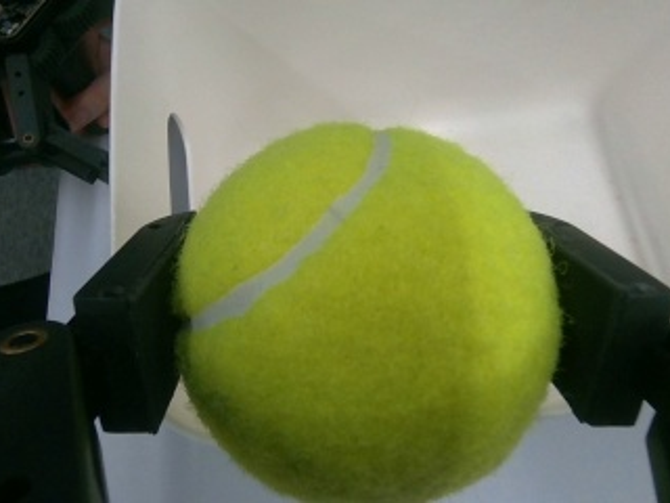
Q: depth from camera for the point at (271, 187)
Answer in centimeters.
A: Its depth is about 6.1 cm.
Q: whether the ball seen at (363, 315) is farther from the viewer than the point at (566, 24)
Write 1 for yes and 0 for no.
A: 0
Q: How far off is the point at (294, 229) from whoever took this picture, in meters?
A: Maybe 0.056 m.
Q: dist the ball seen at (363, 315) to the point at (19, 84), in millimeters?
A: Around 222 mm, point to point.
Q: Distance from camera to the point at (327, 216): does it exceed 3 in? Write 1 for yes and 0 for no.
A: 0
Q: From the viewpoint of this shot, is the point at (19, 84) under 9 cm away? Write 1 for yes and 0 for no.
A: 0
